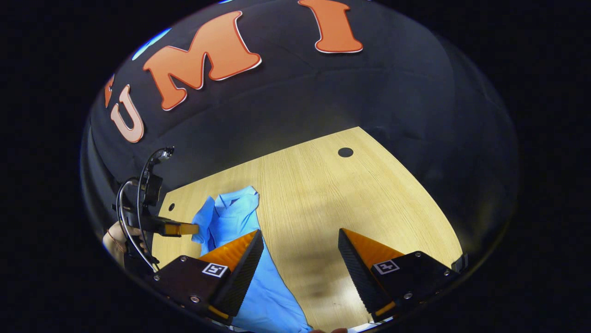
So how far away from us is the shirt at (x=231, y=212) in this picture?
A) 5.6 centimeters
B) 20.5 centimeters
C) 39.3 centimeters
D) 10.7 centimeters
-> C) 39.3 centimeters
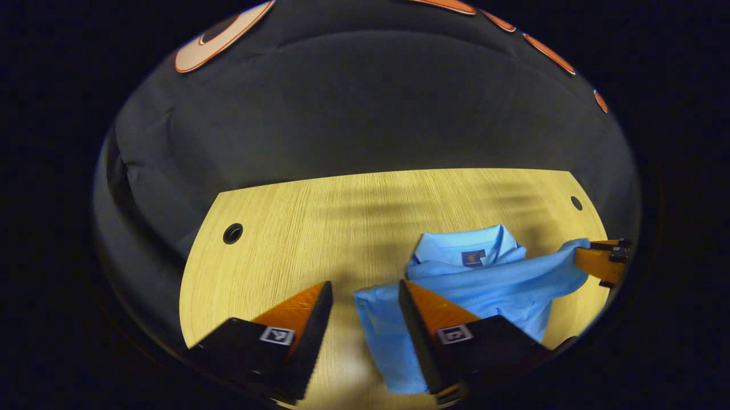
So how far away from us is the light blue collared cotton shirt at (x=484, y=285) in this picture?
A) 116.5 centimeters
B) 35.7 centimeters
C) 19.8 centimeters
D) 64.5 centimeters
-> C) 19.8 centimeters
